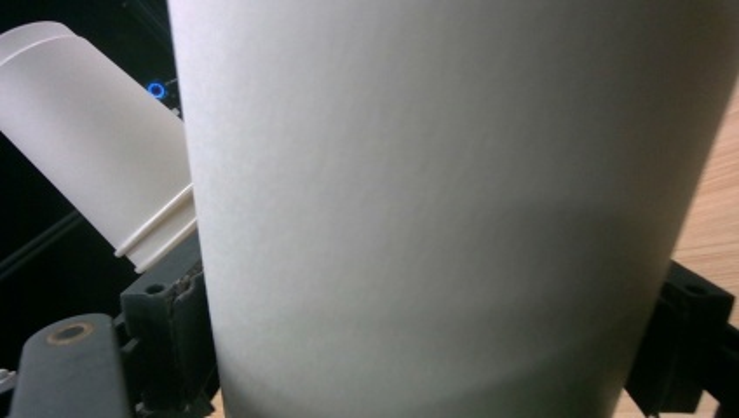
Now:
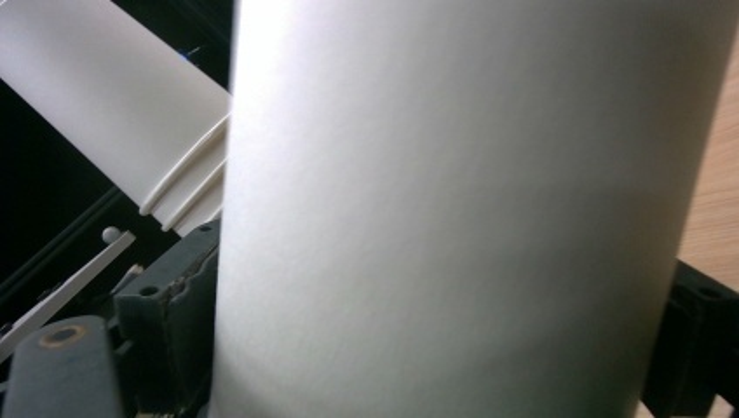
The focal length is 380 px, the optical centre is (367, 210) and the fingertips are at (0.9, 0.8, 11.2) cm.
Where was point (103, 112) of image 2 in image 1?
[89, 161]
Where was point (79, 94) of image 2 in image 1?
[68, 143]
